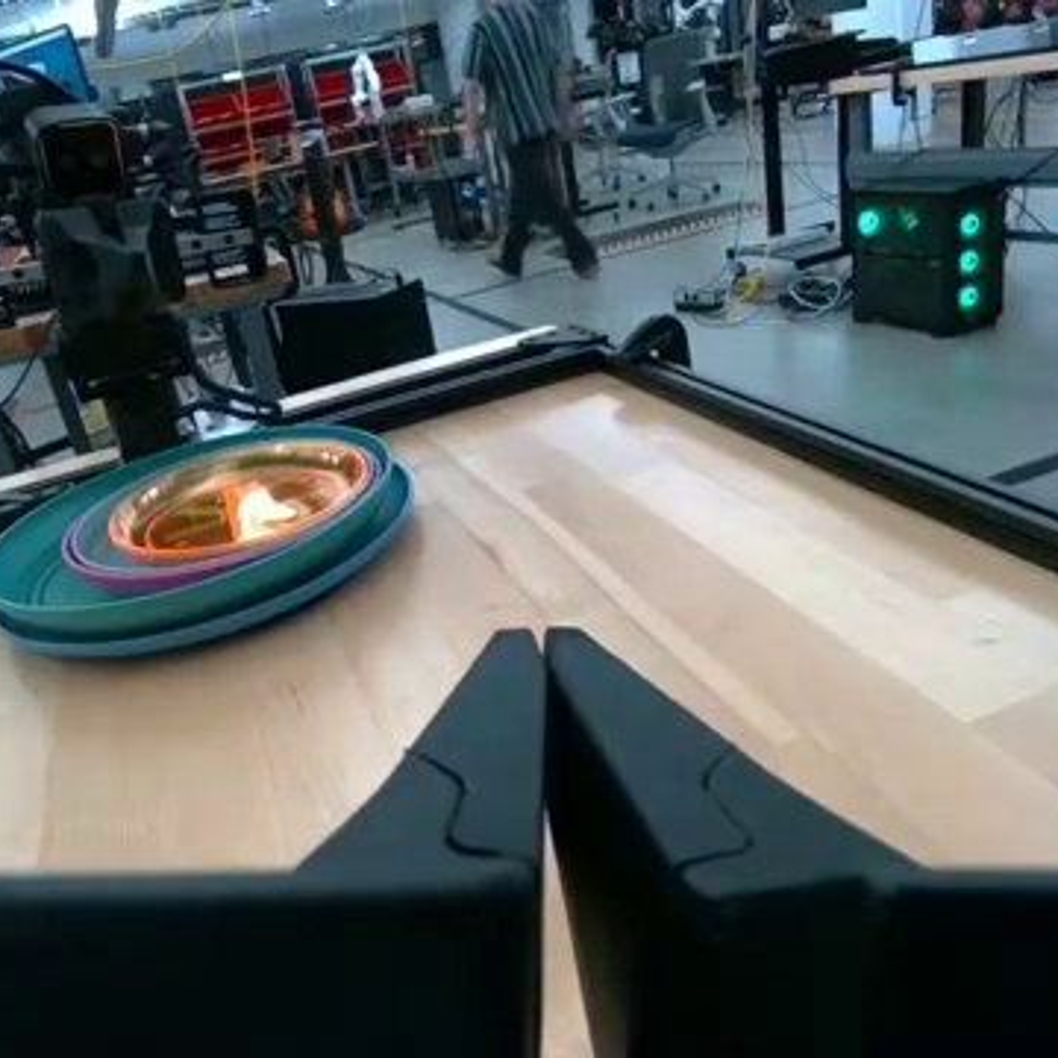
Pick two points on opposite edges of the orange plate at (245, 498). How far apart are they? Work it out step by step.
Physical size ≈ 16.3 cm
Opposite edges: (109, 533), (371, 467)
Size in the image = √((371 − 109)² + (533 − 467)²) = 270 px
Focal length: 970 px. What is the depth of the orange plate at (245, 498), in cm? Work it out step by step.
Depth = focal length × physical size ÷ size in the image = 970 × 16.3 ÷ 270 = 58.6 cm
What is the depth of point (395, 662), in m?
0.450
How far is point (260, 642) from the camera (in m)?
0.494
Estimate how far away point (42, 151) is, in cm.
55.0
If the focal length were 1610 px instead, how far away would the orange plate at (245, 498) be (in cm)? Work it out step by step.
Depth = focal length × physical size ÷ size in the image = 1610 × 16.3 ÷ 270 = 97.2 cm
